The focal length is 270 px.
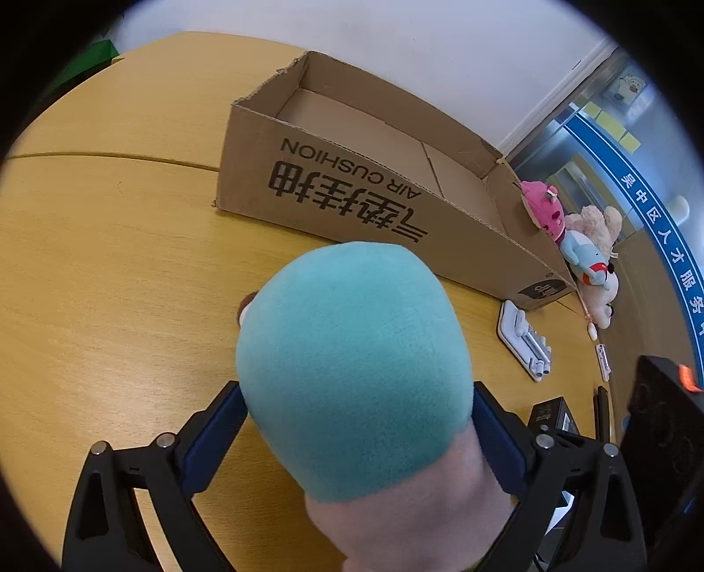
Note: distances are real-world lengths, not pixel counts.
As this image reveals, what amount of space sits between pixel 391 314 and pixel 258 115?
118 millimetres

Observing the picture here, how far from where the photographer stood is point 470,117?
2.465 ft

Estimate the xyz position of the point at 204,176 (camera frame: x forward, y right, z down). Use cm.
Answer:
(18.1, -12.1, -10.2)

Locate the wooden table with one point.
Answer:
[110, 273]

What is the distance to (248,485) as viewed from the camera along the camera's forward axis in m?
0.110

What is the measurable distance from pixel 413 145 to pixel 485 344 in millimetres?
330

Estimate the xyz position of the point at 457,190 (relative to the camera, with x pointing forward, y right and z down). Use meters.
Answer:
(0.376, 0.164, -0.173)

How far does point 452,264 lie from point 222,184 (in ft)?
0.634

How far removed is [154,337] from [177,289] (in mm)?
33

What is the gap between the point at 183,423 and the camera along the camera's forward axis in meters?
0.110

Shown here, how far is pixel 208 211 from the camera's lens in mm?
170

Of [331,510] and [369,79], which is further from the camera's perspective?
[369,79]

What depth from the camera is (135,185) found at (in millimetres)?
148

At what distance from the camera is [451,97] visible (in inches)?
27.27

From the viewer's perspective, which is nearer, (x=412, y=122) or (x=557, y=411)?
(x=557, y=411)

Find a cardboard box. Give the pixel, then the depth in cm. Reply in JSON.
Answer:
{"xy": [374, 193], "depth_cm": 16.1}

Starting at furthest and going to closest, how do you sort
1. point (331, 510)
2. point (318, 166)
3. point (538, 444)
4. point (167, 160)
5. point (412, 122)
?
point (412, 122) > point (167, 160) > point (318, 166) > point (331, 510) > point (538, 444)

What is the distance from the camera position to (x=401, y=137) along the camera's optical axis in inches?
15.01

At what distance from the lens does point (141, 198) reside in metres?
0.147
